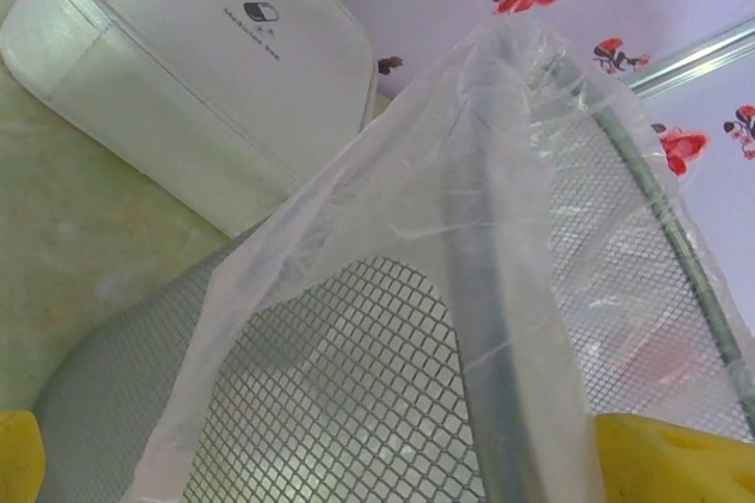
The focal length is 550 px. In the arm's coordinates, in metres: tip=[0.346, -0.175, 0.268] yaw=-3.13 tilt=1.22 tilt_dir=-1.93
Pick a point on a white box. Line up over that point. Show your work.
White box: at (169, 25)
Spot straight below the gripper: (133, 448)
Error right in the image ≈ 0.023 m
Error up in the image ≈ 0.260 m
Image right, in the arm's axes = (cos(yaw), sin(yaw)) = (cos(-3.13), sin(-3.13)) = (-1.000, -0.012)
Image up, in the arm's axes = (-sin(yaw), cos(yaw)) = (0.012, -1.000)
Move = error right · image right + error up · image up = 0.023 · (-1.000, -0.012) + 0.260 · (0.012, -1.000) = (-0.020, -0.260) m
Target = tip + move = (0.346, -0.175) + (-0.020, -0.260) = (0.326, -0.435) m
Distance to move = √((-0.020)² + (-0.260)²) = 0.261 m
Already lined up (within 0.02 m)? 0.261 ≥ 0.02, so no
